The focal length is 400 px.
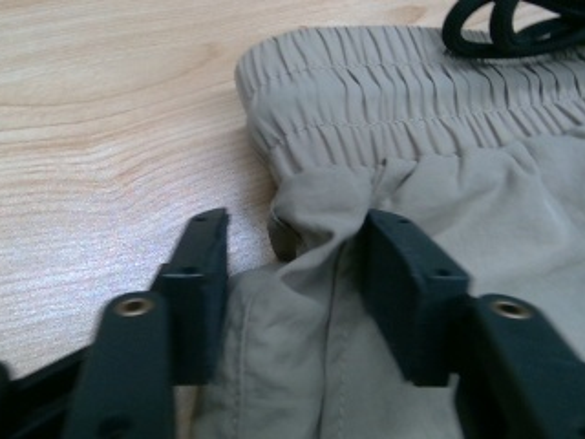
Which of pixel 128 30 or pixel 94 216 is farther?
pixel 128 30

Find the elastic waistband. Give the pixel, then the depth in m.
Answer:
[417,83], 0.141 m

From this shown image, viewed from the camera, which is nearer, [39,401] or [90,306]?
[39,401]

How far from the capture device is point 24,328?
0.10m

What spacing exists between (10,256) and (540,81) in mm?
189

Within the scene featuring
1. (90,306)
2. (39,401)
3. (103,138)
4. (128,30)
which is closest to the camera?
(39,401)

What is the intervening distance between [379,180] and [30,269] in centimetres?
10.0

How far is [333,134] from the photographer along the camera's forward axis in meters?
0.12

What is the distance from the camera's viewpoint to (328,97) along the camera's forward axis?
0.12 metres

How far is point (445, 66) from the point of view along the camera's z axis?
0.491 feet

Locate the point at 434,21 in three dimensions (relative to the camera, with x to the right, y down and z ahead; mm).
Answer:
(59, -84, 172)

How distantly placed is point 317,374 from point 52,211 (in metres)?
0.09

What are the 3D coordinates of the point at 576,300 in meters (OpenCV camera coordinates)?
(0.072, 0.021, 0.107)

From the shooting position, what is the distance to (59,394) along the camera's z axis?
58mm

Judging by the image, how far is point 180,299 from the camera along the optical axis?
70 millimetres

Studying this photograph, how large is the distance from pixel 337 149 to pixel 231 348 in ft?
0.21

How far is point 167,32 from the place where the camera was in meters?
0.15

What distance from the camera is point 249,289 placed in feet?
0.29
